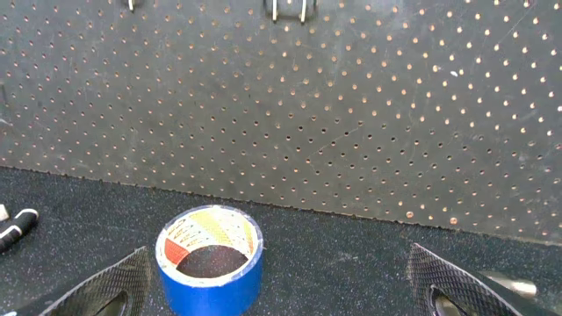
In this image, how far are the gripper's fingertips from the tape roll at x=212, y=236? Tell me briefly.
The distance from the fingertips to the tape roll at x=212, y=236 is 221 millimeters.
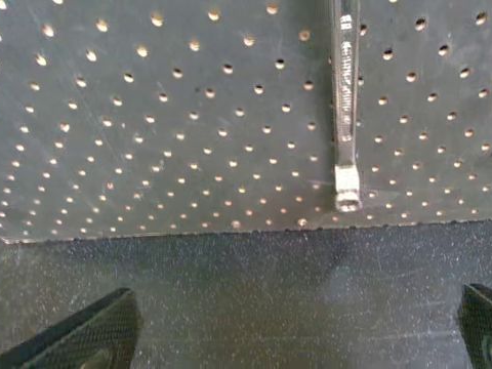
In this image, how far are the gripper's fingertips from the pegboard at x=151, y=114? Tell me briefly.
The distance from the fingertips to the pegboard at x=151, y=114 is 143 millimeters.
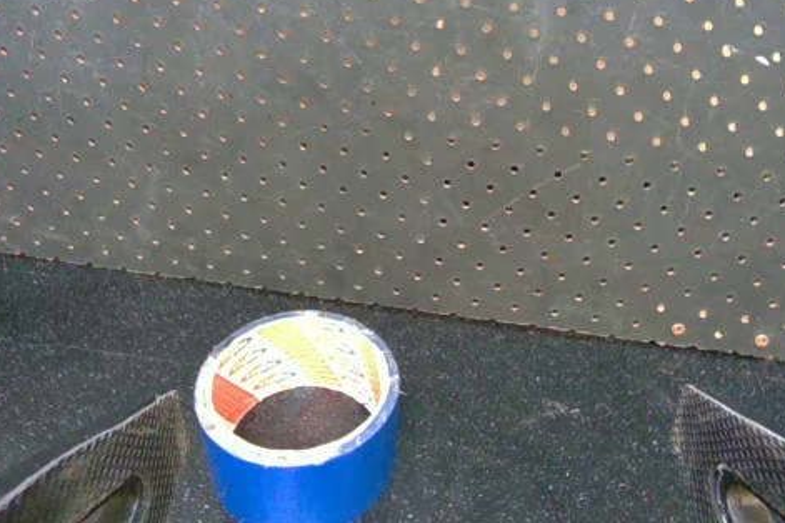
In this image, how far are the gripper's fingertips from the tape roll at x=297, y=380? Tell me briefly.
The distance from the fingertips to the tape roll at x=297, y=380 is 225 millimeters.
